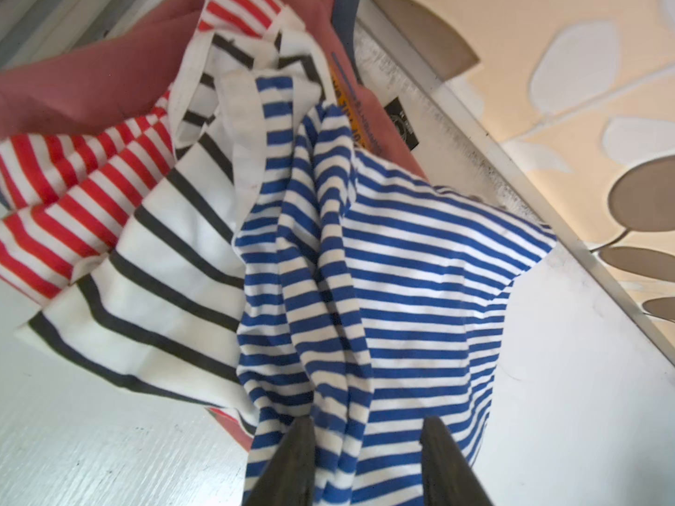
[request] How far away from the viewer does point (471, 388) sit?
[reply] 0.192 metres
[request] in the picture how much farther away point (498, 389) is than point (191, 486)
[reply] 0.087 metres
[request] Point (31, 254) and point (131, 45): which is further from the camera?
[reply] Point (131, 45)
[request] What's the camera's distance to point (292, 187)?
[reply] 0.134 metres
